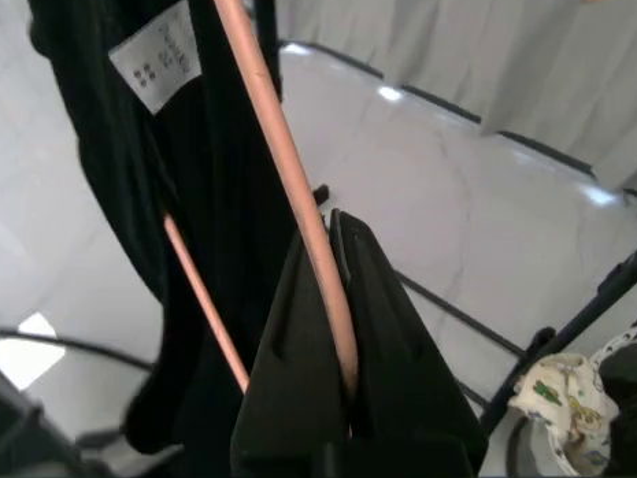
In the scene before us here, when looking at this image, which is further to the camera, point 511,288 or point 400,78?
point 400,78

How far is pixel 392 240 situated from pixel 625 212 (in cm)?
71.7

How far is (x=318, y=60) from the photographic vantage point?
1.83m

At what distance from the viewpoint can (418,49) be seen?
159.7 centimetres

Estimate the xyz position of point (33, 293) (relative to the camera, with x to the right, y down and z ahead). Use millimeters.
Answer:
(-797, 154, 1190)

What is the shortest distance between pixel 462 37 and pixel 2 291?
1.62 meters

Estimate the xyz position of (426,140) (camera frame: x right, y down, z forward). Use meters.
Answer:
(0.373, -0.342, 1.564)

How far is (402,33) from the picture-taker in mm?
1566

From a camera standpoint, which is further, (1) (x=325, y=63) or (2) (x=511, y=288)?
(1) (x=325, y=63)

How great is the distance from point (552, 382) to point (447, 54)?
1.27 metres

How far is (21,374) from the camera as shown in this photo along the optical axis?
1059 mm

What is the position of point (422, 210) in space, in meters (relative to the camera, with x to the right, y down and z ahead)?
(0.318, -0.089, 1.393)

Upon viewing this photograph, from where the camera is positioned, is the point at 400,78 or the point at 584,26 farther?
the point at 400,78

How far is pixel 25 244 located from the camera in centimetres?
128.5

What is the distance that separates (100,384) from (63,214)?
592 mm

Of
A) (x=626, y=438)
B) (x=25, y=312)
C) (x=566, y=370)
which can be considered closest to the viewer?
(x=566, y=370)

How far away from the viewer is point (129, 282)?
1.21 metres

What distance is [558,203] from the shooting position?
4.619 feet

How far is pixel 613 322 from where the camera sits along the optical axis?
1182mm

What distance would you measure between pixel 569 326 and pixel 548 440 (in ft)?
0.77

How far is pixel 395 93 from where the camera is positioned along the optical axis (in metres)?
1.71

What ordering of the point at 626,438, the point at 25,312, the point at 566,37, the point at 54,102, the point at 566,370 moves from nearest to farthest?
the point at 566,370, the point at 626,438, the point at 25,312, the point at 566,37, the point at 54,102

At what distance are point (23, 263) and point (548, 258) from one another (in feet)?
4.97
